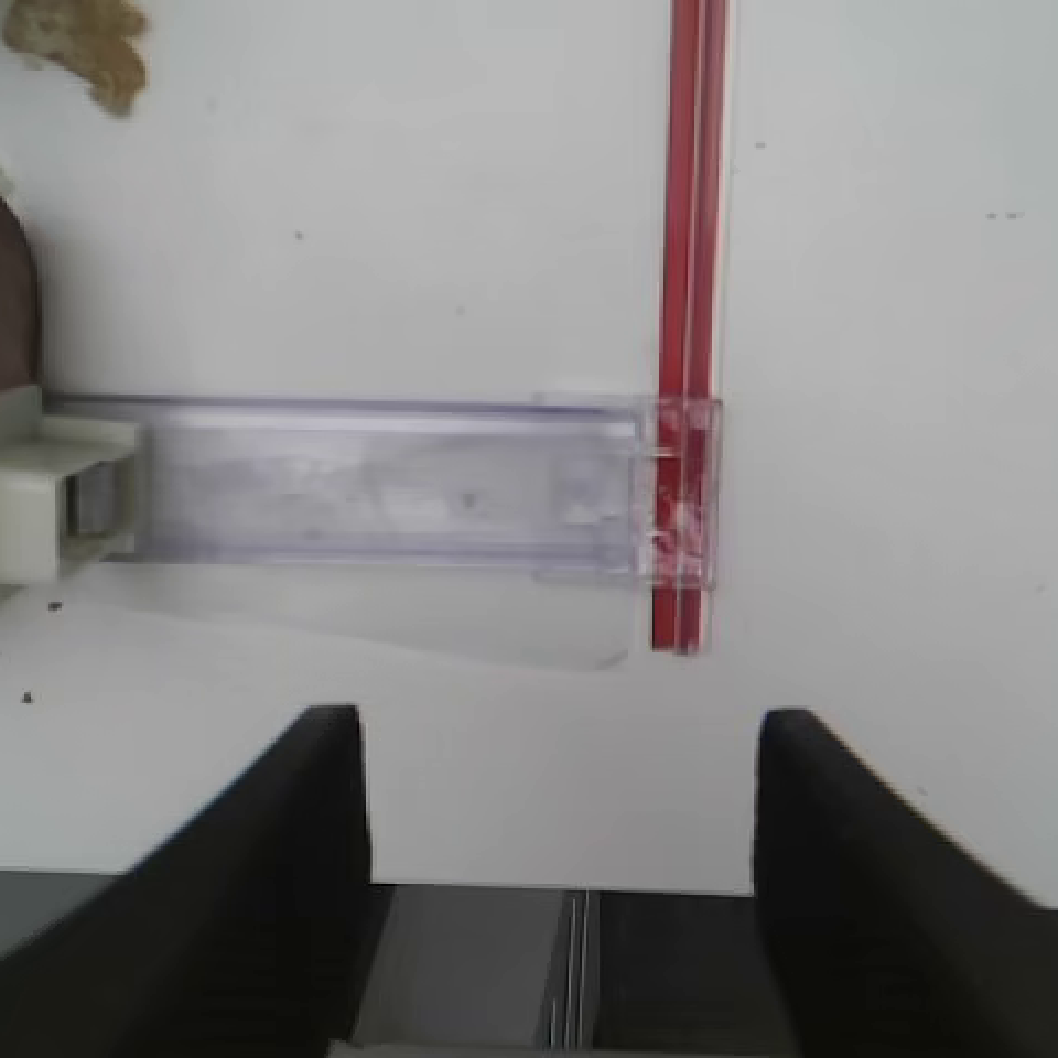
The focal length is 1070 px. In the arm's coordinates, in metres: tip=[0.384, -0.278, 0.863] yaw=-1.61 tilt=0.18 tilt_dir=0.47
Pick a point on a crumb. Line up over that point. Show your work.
Crumb: pixel (84, 34)
Spot straight below the gripper: (604, 548)
Error right in the picture: about -0.097 m
Error up in the picture: about 0.097 m
Picture right, in the arm's axes = (cos(yaw), sin(yaw)) = (cos(-1.61), sin(-1.61)) = (-0.039, -0.999)
Picture up, in the arm's axes = (-sin(yaw), cos(yaw)) = (0.999, -0.039)
Move = error right * picture right + error up * picture up = -0.097 * (-0.039, -0.999) + 0.097 * (0.999, -0.039) = (0.101, 0.093) m
Goal = tip + move = (0.384, -0.278) + (0.101, 0.093) = (0.485, -0.185) m
Length of the move = sqrt(0.101^2 + 0.093^2) = 0.137 m
Lined up before the move (within 0.02 m)? 0.137 >= 0.02, so no
